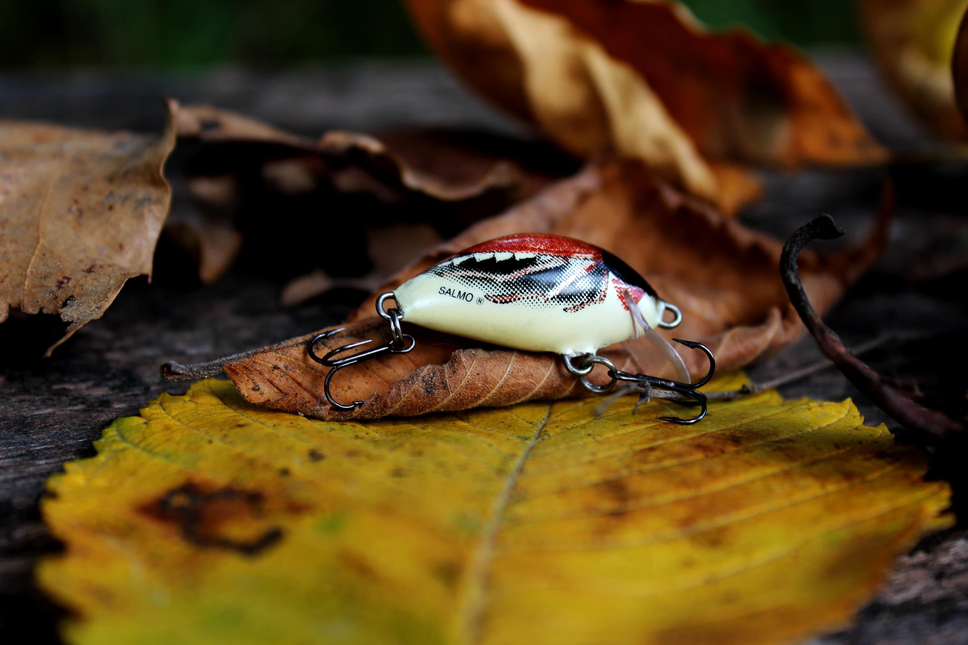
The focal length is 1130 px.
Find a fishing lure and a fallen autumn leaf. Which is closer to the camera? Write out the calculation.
Fishing lure: at (534, 310), depth ~ 14.2 cm
Fallen autumn leaf: at (603, 220), depth ~ 17.2 cm
Compare the depths: 14.2 < 17.2
Closer: fishing lure
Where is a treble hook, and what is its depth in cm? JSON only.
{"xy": [647, 379], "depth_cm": 14.3}
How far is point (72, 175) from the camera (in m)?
0.159
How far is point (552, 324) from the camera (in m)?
0.142
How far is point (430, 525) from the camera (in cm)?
11.2
